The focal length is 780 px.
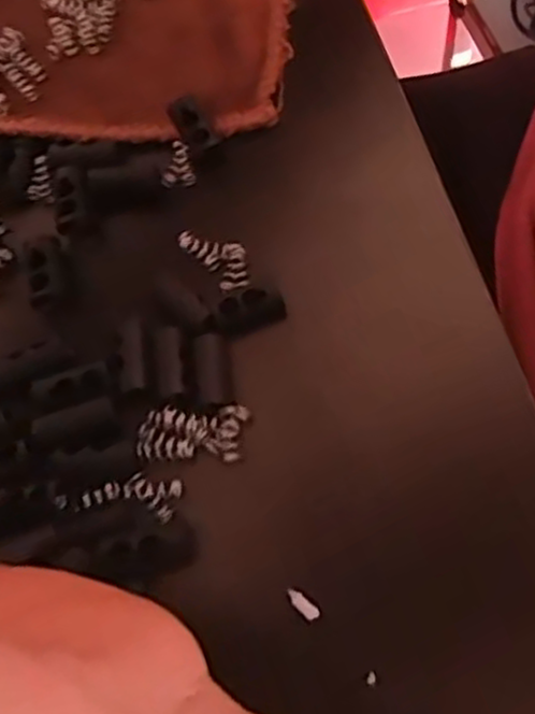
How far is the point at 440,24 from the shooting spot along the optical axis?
1060 millimetres

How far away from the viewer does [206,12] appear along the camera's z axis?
0.240 metres

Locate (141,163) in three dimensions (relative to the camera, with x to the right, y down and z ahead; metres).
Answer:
(-0.035, -0.056, 0.224)

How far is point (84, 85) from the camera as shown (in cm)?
23.9

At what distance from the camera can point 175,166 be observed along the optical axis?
22.3 cm

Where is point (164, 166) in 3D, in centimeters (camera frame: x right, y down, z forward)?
(-2.8, -5.6, 22.4)

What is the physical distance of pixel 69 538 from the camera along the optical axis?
0.189m

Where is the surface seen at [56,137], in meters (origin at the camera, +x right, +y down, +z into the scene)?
(-0.058, -0.064, 0.227)

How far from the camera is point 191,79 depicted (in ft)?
0.764

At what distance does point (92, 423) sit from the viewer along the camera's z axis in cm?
19.9

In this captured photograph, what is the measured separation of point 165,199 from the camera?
229 millimetres

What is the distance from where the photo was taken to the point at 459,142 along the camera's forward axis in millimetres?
482
